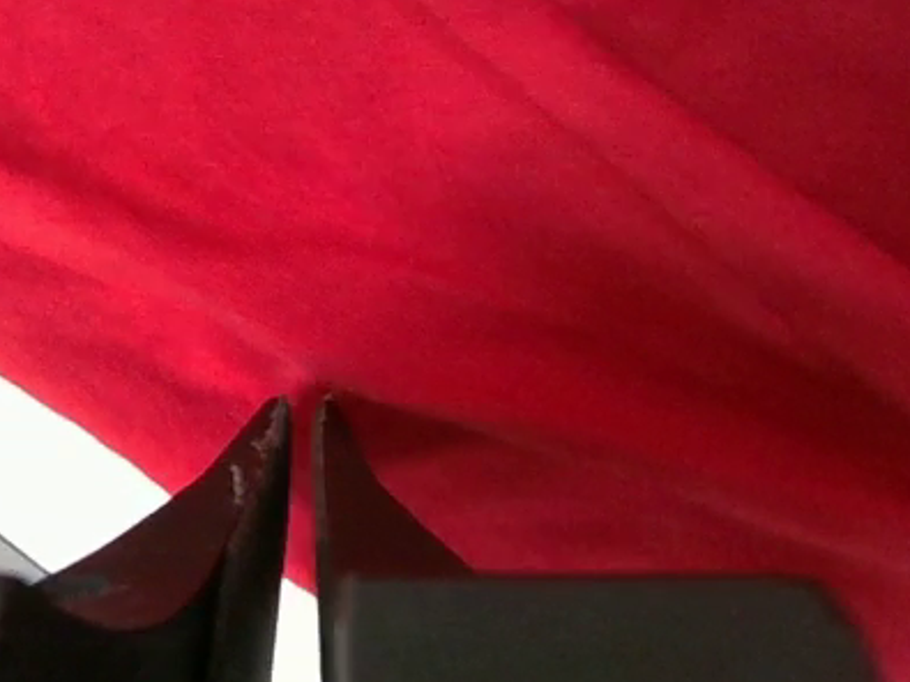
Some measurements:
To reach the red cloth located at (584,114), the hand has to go right.
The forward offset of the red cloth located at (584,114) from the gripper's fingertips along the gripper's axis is 0.5 in.
